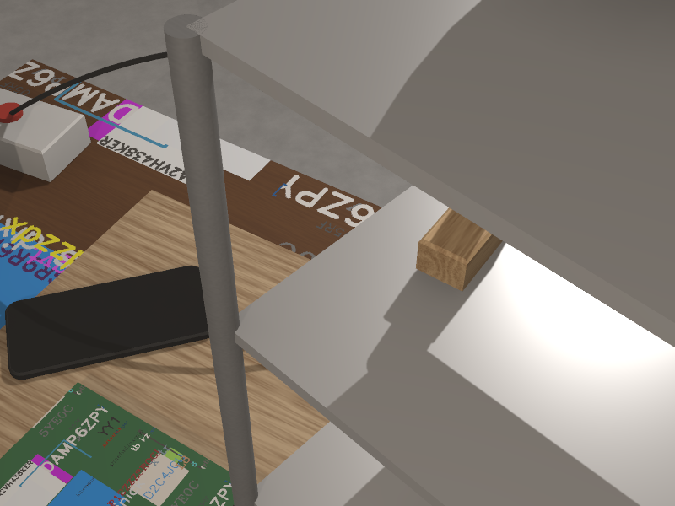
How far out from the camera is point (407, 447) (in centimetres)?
33.1

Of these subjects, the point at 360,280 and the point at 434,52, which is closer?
the point at 434,52

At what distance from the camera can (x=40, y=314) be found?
2.392 ft

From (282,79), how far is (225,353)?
0.505ft

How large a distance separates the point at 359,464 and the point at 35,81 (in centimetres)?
64.6

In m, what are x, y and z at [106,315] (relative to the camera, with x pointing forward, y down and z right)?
(0.729, 0.050, -0.184)

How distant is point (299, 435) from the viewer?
66.4 cm

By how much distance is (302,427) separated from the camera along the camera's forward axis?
668 mm

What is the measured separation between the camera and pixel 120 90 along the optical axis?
2504 mm

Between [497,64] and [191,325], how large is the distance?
19.83 inches

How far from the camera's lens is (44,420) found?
25.77 inches

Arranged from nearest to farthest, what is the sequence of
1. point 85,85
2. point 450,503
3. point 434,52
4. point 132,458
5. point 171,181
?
1. point 434,52
2. point 450,503
3. point 132,458
4. point 171,181
5. point 85,85

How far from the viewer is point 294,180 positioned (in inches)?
33.68

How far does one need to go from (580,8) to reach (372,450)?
168 millimetres

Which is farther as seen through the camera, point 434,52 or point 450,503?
point 450,503

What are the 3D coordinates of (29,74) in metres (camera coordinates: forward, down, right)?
(0.967, -0.188, -0.325)

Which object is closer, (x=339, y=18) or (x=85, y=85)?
(x=339, y=18)

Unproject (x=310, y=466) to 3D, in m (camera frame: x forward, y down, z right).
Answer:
(0.482, 0.113, -0.014)

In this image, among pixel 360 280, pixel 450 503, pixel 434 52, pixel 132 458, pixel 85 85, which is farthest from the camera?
pixel 85 85

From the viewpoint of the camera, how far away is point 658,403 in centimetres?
34.6

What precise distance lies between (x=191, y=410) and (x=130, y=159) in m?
0.30

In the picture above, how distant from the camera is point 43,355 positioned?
70.1cm
